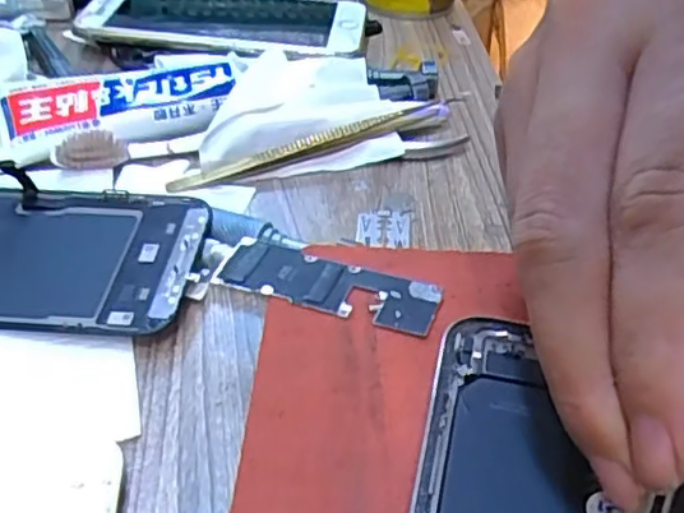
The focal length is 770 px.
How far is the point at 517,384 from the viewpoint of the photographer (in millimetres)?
191

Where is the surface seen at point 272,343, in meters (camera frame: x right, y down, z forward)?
(-0.018, 0.024, 0.214)

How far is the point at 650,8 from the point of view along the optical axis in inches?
6.03

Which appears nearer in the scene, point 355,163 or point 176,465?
point 176,465

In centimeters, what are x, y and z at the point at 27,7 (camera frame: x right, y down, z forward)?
(-18.1, -14.4, 48.0)

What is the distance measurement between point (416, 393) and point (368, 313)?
34 mm

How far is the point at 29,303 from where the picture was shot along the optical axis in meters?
0.28

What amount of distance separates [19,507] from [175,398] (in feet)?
0.18

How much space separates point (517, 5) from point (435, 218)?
2.42m

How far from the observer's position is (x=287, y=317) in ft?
0.73

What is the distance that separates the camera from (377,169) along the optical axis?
0.36 m

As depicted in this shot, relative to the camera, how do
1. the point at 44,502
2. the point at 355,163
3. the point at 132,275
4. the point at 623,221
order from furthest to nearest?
the point at 355,163 → the point at 132,275 → the point at 44,502 → the point at 623,221

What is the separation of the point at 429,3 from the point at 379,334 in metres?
0.34

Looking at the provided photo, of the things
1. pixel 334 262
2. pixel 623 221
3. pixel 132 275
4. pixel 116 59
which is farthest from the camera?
pixel 116 59

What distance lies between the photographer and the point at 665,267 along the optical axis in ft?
0.46

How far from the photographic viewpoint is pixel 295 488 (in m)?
0.18

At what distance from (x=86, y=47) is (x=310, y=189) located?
7.22 inches

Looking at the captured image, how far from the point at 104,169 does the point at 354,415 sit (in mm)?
203

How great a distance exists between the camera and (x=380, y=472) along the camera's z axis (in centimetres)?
18.0

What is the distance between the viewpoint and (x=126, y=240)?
0.29 meters

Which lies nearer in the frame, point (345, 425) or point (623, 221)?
point (623, 221)

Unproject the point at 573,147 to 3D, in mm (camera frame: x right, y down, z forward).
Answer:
(46, -22, 152)

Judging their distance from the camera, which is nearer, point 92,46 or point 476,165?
point 476,165
